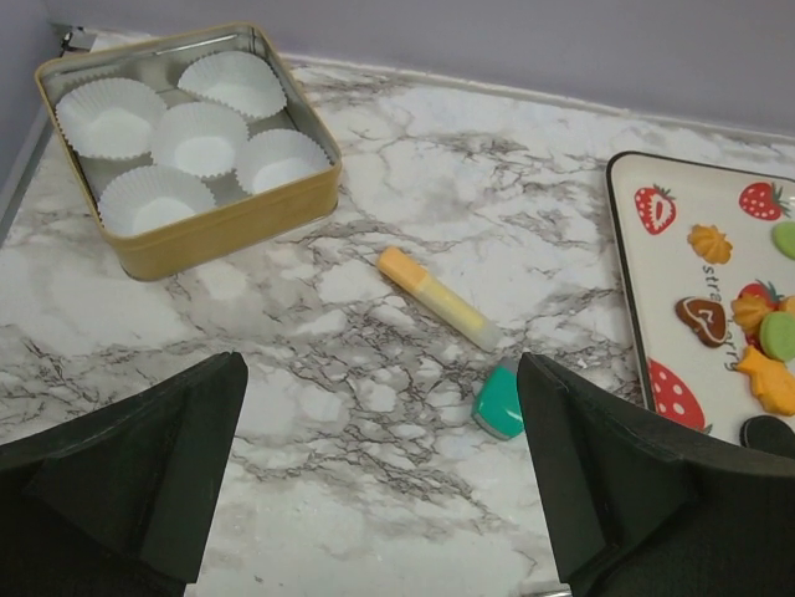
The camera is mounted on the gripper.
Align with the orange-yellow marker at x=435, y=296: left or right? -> right
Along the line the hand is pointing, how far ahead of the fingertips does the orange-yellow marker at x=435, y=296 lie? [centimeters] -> 17.4 centimeters
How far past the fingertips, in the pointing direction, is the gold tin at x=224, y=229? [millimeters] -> 195 millimeters
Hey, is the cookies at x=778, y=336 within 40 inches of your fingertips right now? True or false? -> true
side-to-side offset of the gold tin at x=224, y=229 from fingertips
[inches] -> 5.0 inches to the left
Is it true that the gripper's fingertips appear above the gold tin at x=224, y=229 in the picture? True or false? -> false
